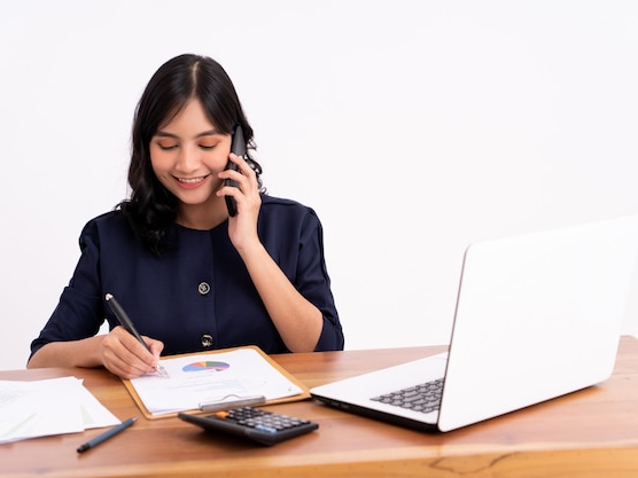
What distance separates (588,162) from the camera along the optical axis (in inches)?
149

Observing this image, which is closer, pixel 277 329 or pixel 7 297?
pixel 277 329

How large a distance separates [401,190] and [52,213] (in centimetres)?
129

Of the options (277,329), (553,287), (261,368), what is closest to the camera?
(553,287)

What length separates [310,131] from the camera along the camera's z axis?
142 inches

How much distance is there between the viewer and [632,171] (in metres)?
3.81

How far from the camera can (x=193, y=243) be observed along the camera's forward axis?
220 cm

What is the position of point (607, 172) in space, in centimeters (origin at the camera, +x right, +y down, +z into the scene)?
(113, -26, 380)

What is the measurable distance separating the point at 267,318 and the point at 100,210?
1.51m

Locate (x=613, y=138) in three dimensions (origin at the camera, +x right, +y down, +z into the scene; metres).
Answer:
(1.15, -0.39, 3.78)

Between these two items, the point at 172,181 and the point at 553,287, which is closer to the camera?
the point at 553,287

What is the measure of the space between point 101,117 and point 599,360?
2255mm

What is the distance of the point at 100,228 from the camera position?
2.21 meters

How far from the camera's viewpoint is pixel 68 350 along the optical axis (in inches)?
74.8

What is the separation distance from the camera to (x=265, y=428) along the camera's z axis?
1.37 m

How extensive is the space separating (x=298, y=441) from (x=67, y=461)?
1.06ft

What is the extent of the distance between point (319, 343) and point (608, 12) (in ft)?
7.39

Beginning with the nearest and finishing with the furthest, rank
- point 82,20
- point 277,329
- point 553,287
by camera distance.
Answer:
point 553,287, point 277,329, point 82,20

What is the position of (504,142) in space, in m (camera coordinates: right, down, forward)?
(0.71, -0.37, 3.70)

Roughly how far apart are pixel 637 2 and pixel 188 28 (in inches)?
68.2

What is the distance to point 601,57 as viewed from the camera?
12.2 ft

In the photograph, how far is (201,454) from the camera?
1337 millimetres

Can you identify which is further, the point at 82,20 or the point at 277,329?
the point at 82,20
